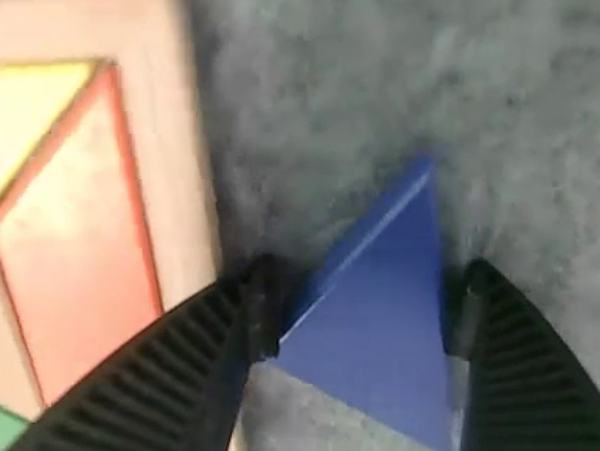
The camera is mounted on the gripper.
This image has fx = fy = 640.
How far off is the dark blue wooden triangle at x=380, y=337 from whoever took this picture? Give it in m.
about 0.119 m
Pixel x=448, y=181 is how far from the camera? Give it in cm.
about 10.9 cm
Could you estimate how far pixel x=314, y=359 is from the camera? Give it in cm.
about 12.3 cm
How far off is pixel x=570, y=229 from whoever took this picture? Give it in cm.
about 11.3 cm
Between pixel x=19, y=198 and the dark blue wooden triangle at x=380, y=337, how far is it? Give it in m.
about 0.067 m
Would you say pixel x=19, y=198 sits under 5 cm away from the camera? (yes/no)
no
